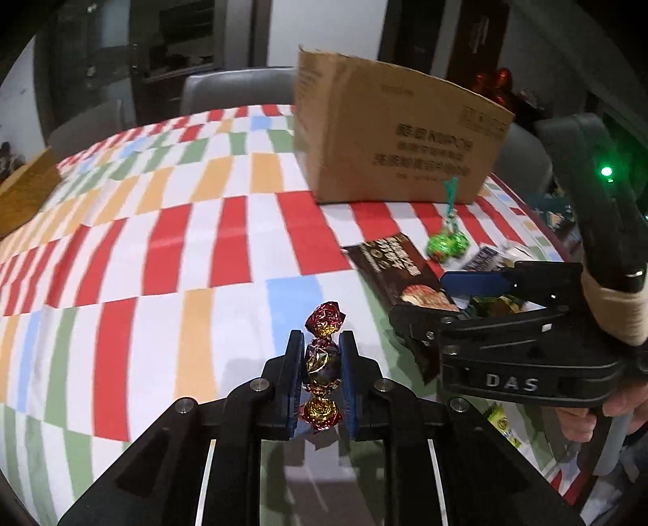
**Between pixel (451,138) and the red-and-gold foil candy, which is further from where the shot was taken? Return JSON.**
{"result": "pixel (451,138)"}

